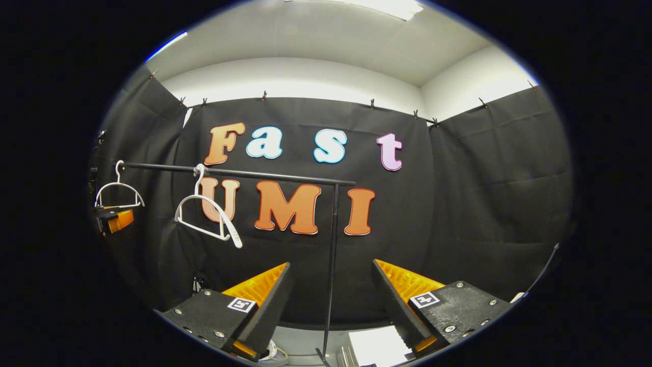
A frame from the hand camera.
From where this photo was taken, how far away is the spot at (331, 197)? In inches, please. Format: JSON
Answer: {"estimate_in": 38.6}
From where this photo was taken, how far away is the spot at (269, 159)? In inches, please. Format: JSON
Answer: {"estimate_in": 38.0}
From where this photo was taken, how far away is the spot at (433, 256)? In inches, please. Format: JSON
Answer: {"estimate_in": 38.0}
From where this photo was taken, how far away is the spot at (301, 74)? In inches, please. Format: JSON
Answer: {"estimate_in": 61.0}
From where this photo was taken, how far away is the spot at (329, 90)? In inches, please. Format: JSON
Answer: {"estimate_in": 62.2}
From where this photo was taken, how far away is the spot at (325, 195)? In inches, please. Format: JSON
Answer: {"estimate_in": 38.5}
Would the spot at (384, 245) be more than 20 inches from the camera in this shot? Format: JSON
Answer: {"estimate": true}
need distance the spot at (331, 197) to the spot at (269, 159)
In inches, please. Format: JSON
Answer: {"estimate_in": 18.6}
